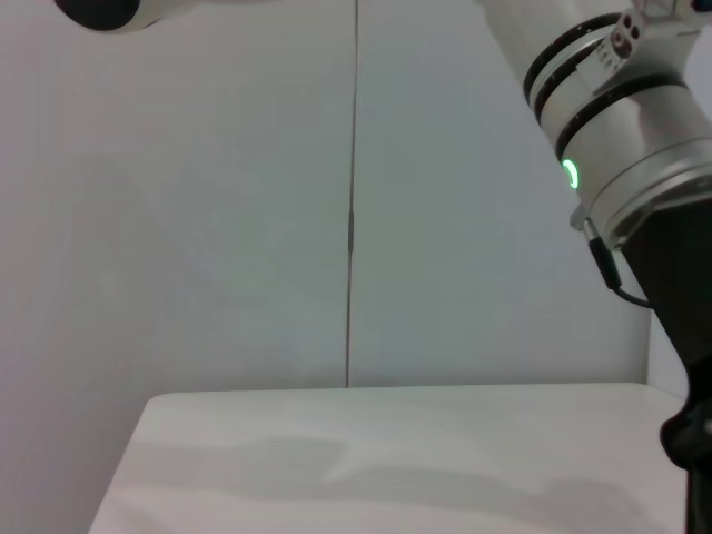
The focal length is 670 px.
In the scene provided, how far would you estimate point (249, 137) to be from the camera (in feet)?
2.296

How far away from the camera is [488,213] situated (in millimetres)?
768

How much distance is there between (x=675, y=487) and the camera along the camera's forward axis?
53.8 centimetres

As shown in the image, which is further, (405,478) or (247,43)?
(247,43)

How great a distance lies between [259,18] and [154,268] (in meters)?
0.278

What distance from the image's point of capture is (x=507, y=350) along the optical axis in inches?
31.78

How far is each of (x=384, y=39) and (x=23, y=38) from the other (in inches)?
13.80

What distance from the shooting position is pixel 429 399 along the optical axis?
74.2cm

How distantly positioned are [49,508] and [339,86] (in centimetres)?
55.0

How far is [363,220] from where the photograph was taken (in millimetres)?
741

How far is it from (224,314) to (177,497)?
287mm

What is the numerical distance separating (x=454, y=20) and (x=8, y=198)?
0.488 metres

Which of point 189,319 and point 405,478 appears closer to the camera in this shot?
point 405,478

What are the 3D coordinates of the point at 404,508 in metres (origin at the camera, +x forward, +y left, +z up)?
(0.470, -0.028, -0.167)

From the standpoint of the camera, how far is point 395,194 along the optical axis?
741 millimetres

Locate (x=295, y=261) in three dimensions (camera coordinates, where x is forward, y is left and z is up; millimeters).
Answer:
(737, 75, 7)

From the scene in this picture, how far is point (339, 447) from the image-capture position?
0.582m

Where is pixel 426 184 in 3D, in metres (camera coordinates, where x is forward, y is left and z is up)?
(0.746, -0.070, 0.094)

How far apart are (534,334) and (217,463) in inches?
16.91

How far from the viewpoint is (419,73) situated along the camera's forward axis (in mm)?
718
